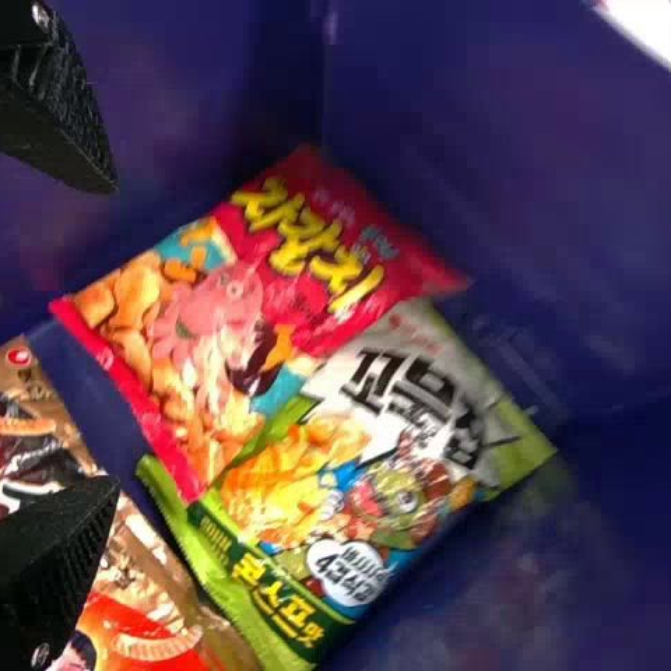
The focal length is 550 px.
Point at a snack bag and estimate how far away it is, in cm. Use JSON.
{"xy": [403, 434], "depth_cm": 34.8}
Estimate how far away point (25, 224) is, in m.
0.31
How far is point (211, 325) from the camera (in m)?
0.34
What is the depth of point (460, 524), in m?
0.36
